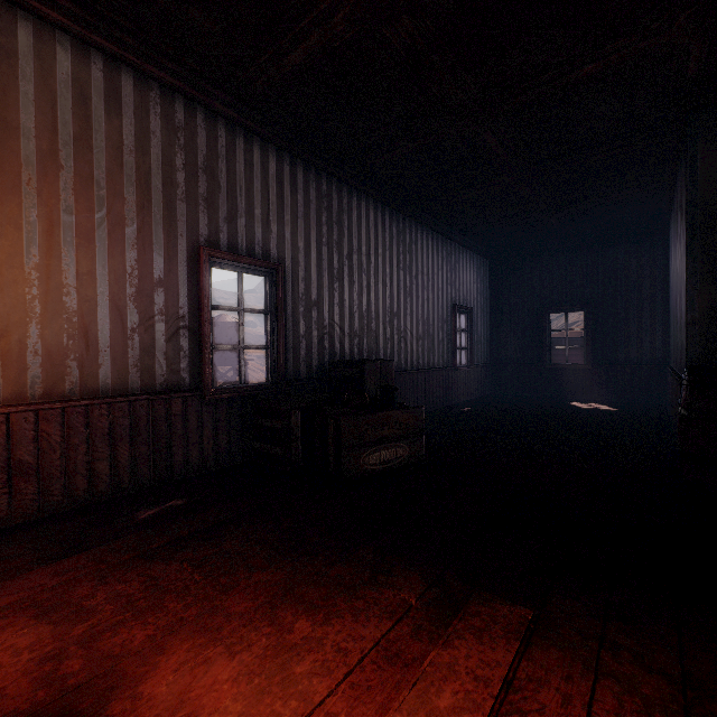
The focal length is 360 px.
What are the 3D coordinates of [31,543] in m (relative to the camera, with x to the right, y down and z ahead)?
(-2.11, 1.20, 2.31)

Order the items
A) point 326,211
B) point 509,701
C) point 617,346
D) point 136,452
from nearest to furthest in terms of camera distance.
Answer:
1. point 509,701
2. point 136,452
3. point 326,211
4. point 617,346

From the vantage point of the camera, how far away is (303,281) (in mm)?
4746

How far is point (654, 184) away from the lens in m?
5.99

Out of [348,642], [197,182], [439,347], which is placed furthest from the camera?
[439,347]

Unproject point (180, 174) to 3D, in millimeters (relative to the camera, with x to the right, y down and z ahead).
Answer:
(-1742, -1808, 3518)

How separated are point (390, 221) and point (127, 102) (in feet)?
13.5

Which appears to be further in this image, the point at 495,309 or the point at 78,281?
the point at 495,309

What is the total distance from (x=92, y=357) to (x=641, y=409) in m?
8.93

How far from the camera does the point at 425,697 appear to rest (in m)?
1.23

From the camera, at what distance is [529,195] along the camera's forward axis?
636 cm

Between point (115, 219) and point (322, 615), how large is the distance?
3.39 metres

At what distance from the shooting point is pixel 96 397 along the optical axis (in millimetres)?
2982

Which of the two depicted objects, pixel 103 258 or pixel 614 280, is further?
pixel 614 280

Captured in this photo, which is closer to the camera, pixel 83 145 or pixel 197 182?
pixel 83 145

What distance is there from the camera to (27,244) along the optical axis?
265cm

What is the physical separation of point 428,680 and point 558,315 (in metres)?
85.3

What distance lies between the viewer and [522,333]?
31.5 feet

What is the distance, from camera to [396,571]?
197cm

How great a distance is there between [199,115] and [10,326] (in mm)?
2648

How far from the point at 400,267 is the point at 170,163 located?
4.06m

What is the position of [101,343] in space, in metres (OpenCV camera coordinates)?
(-2.16, -0.13, 3.01)

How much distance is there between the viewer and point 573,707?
1.21 meters
